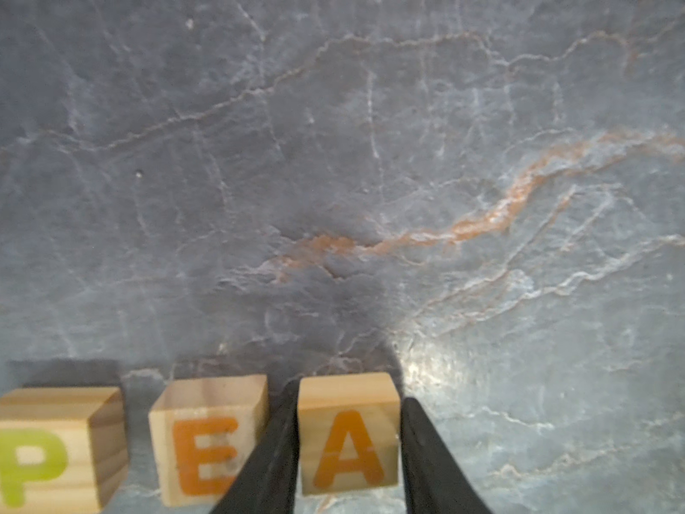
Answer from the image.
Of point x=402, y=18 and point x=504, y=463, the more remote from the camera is point x=504, y=463.
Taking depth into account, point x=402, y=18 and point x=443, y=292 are 76 mm apart.
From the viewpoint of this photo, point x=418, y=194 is 88 mm away.
